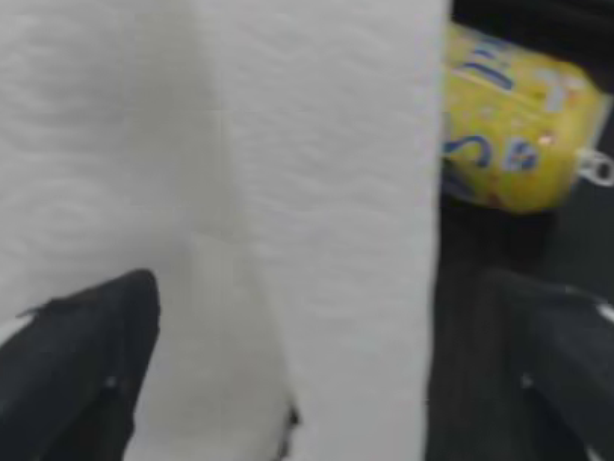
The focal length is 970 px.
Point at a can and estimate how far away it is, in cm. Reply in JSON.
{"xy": [514, 114], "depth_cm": 37.2}
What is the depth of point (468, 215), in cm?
40.7
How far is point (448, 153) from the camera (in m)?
0.390
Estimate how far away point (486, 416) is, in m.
0.333
